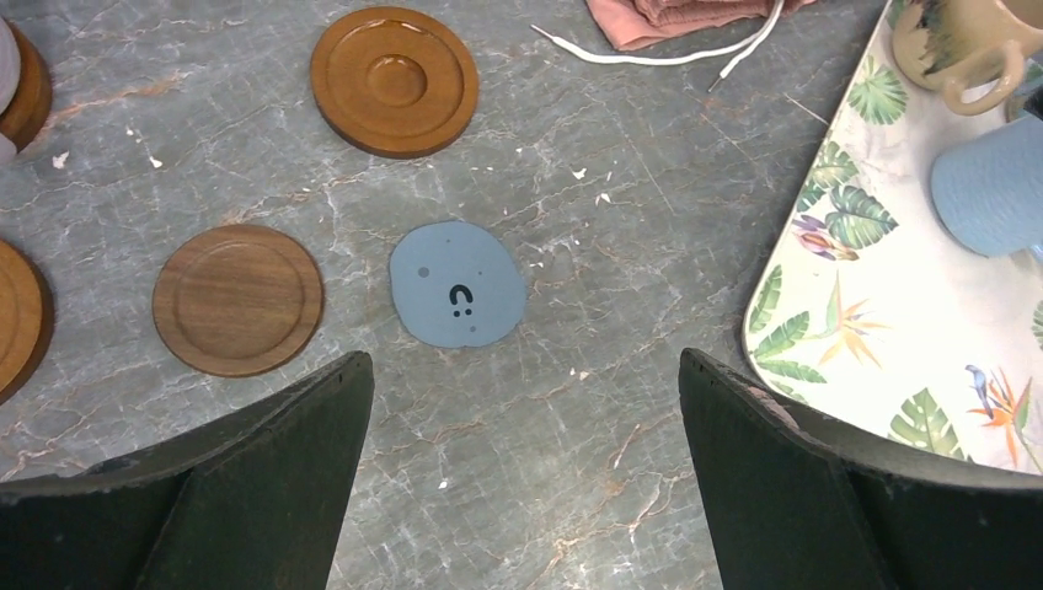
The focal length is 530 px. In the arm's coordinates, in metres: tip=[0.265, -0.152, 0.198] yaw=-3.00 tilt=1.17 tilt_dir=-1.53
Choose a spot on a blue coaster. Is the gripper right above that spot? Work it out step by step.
Blue coaster: pixel (458, 285)
Spot straight below the gripper: (454, 407)
Gap right in the picture ≈ 0.000 m
Gap up in the picture ≈ 0.076 m
Picture right, in the arm's axes = (cos(yaw), sin(yaw)) = (cos(-3.00), sin(-3.00)) = (-0.990, -0.141)
Picture up, in the arm's axes = (-sin(yaw), cos(yaw)) = (0.141, -0.990)
Move = gap right × picture right + gap up × picture up = 0.000 × (-0.990, -0.141) + 0.076 × (0.141, -0.990) = (0.011, -0.075) m
Goal = tip + move = (0.265, -0.152) + (0.011, -0.075) = (0.276, -0.227) m
Distance to move = √(0.011² + (-0.075)²) = 0.076 m
Lined up (within 0.02 m)? 0.076 ≥ 0.02, so no
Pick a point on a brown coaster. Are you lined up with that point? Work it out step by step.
Brown coaster: pixel (392, 64)
Spot straight below the gripper: (454, 407)
Gap right in the picture ≈ -0.051 m
Gap up in the picture ≈ 0.226 m
Picture right, in the arm's axes = (cos(yaw), sin(yaw)) = (cos(-3.00), sin(-3.00)) = (-0.990, -0.141)
Picture up, in the arm's axes = (-sin(yaw), cos(yaw)) = (0.141, -0.990)
Move = gap right × picture right + gap up × picture up = -0.051 × (-0.990, -0.141) + 0.226 × (0.141, -0.990) = (0.082, -0.217) m
Goal = tip + move = (0.265, -0.152) + (0.082, -0.217) = (0.347, -0.369) m
Distance to move = √(0.082² + (-0.217)²) = 0.232 m
Lined up (within 0.02 m)? 0.232 ≥ 0.02, so no
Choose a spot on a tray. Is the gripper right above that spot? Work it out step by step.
Tray: pixel (892, 326)
Spot straight below the gripper: (454, 407)
Gap right in the picture ≈ 0.338 m
Gap up in the picture ≈ 0.065 m
Picture right, in the arm's axes = (cos(yaw), sin(yaw)) = (cos(-3.00), sin(-3.00)) = (-0.990, -0.141)
Picture up, in the arm's axes = (-sin(yaw), cos(yaw)) = (0.141, -0.990)
Move = gap right × picture right + gap up × picture up = 0.338 × (-0.990, -0.141) + 0.065 × (0.141, -0.990) = (-0.325, -0.112) m
Goal = tip + move = (0.265, -0.152) + (-0.325, -0.112) = (-0.060, -0.264) m
Distance to move = √((-0.325)² + (-0.112)²) = 0.344 m
Lined up (within 0.02 m)? 0.344 ≥ 0.02, so no
